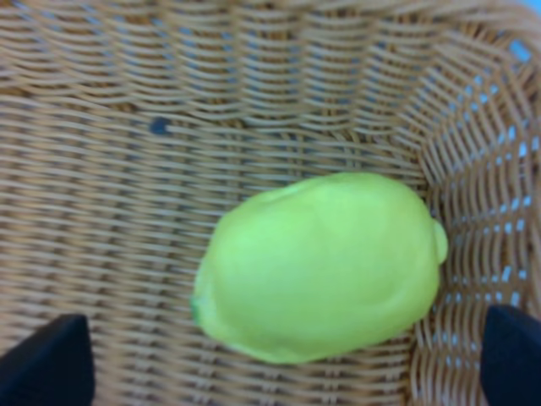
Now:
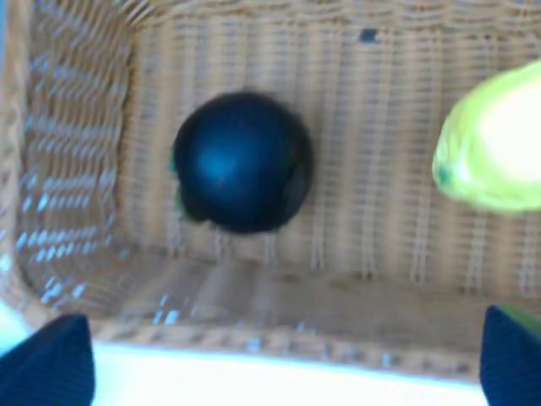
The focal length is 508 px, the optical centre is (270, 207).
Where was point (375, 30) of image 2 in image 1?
[168, 120]
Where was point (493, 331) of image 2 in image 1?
on the gripper
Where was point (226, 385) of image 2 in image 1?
out of view
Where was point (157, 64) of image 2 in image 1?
out of view
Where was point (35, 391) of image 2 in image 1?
on the gripper
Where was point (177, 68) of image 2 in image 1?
out of view
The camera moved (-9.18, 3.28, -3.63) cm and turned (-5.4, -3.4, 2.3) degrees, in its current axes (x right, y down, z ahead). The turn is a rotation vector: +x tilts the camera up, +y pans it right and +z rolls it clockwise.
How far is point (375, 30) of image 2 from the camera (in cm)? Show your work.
Match in image 1: (168, 120)
Lens distortion: small
With the camera's turn undone = (168, 120) rotated by (5.4, 3.4, -2.3) degrees = (193, 75)
Shift in x = 193 - 375 = -182 px
Pixels from centre = 193 - 270 = -77 px
Depth = (focal length · move right - pixels from centre · move ahead) / shift = (508 · (-9.18) - (-77) · (-3.63)) / (-182) = (-4663.44 - 279.51) / (-182) = -4942.95 / (-182) = 27.2 cm
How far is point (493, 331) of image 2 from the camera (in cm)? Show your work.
Match in image 1: it moves with the camera, so can't triangulate
Depth ≈ 11.3 cm
